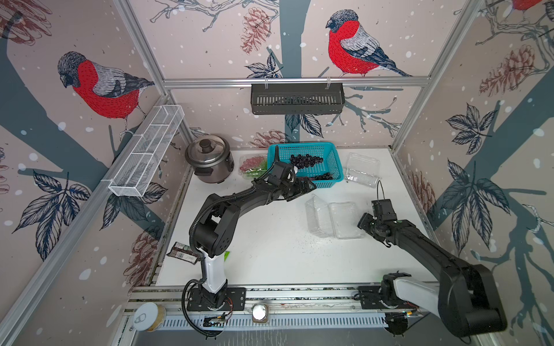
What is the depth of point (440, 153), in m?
0.88
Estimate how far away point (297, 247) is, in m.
0.87
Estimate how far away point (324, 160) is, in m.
1.17
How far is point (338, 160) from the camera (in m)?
1.05
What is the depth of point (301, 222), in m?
0.95
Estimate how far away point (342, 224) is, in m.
0.93
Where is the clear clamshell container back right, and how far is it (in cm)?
(363, 170), 113.4 cm
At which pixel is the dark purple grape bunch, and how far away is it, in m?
(300, 161), 1.129 m
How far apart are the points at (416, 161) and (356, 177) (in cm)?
37.7
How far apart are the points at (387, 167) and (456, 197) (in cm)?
37.4
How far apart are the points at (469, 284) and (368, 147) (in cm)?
90.8
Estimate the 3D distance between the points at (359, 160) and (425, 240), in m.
0.68
